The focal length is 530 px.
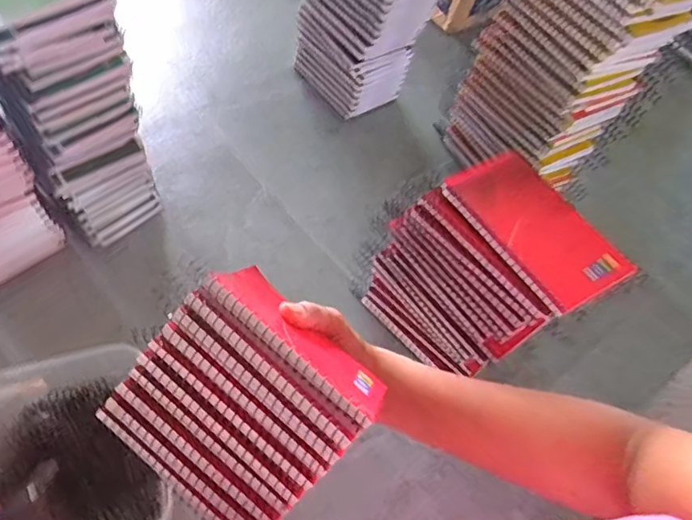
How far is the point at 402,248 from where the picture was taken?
0.51 m

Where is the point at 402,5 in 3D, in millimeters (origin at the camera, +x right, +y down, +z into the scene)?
(63, -299, 629)

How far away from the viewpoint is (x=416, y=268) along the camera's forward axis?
1.676 ft

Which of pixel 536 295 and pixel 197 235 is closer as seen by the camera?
pixel 536 295

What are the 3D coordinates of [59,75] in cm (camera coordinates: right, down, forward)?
(-23.1, -14.9, 39.5)

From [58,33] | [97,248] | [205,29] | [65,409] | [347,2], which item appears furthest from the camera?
[205,29]

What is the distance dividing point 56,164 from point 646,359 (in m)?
0.63

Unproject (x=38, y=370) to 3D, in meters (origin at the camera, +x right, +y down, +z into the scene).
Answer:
(-0.274, 0.098, 0.443)

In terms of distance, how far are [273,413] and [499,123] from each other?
466 mm

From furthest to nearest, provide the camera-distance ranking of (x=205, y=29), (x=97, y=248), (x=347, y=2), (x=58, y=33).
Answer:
(x=205, y=29) → (x=347, y=2) → (x=97, y=248) → (x=58, y=33)

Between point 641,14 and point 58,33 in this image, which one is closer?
point 58,33

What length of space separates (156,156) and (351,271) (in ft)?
0.95

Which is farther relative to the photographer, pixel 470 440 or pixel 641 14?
pixel 641 14

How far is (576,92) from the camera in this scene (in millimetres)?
543

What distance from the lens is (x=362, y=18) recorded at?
620 millimetres

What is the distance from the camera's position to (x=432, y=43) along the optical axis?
0.87 meters

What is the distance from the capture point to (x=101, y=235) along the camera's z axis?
1.830 feet

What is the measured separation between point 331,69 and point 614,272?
16.99 inches

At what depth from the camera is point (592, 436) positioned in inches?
16.26

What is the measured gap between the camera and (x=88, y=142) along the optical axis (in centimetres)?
45.9

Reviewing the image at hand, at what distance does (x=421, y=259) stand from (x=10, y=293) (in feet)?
1.39

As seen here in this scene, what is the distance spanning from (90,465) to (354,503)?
0.767 ft

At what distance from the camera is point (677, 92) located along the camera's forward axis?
824 millimetres
